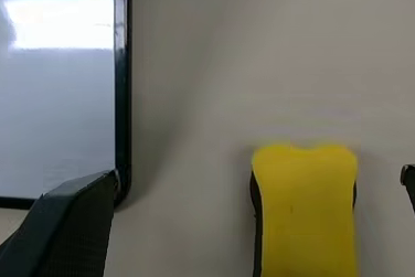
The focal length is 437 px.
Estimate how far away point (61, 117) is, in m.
0.140
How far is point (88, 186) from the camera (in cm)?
8.4
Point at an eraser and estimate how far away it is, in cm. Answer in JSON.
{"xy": [305, 254], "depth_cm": 13.4}
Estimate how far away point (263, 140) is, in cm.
16.0
